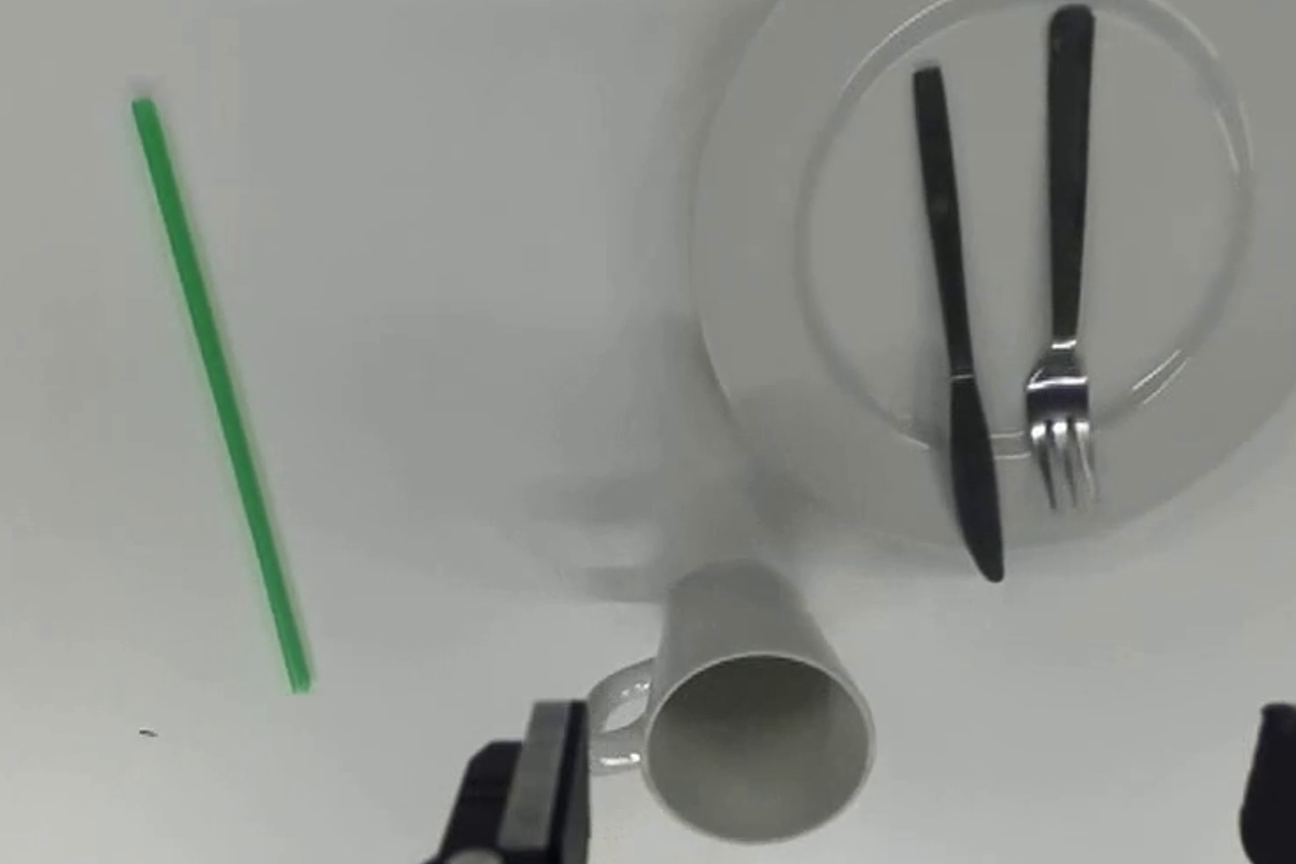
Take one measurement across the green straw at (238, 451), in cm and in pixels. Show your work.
True size ≈ 25.0 cm
Endpoints: (141, 98), (305, 691)
Size in pixels = √((305 - 141)² + (691 - 98)²) = 615 px
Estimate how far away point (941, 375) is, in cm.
48.4
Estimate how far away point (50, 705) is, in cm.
55.0
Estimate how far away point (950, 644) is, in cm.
54.8
